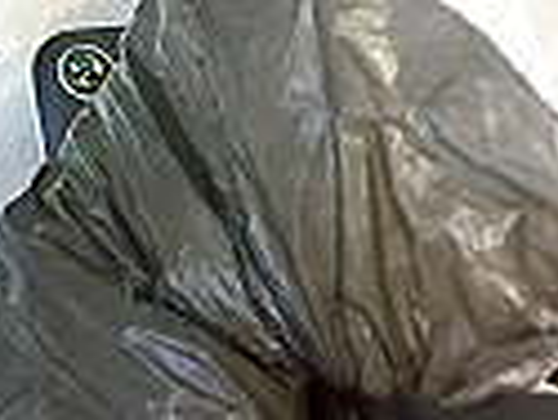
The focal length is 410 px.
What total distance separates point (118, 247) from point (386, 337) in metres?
0.099

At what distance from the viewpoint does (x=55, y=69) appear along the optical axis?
0.441 meters

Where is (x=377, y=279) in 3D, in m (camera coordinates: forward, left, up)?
(0.128, -0.031, -0.022)

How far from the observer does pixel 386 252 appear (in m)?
0.129

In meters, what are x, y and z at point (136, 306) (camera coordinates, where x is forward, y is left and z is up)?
(0.138, 0.049, -0.033)

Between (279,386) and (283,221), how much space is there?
54 millimetres

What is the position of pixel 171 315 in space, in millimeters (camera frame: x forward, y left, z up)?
(135, 36, -35)

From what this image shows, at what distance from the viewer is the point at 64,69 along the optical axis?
442mm

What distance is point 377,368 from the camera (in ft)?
0.419

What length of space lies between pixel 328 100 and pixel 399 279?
6.2 centimetres

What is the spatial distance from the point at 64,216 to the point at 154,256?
0.046 metres

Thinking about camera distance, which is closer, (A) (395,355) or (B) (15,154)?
(A) (395,355)

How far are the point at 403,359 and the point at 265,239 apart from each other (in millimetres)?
58

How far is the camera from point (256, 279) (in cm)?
13.1

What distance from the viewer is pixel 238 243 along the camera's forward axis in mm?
134

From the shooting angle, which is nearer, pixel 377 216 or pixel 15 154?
pixel 377 216

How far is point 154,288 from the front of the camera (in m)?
0.140

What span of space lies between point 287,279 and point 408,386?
5.2 cm

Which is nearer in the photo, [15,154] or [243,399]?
[243,399]

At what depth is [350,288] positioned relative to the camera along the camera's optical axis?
0.127 metres

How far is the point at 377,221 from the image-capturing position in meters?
0.129
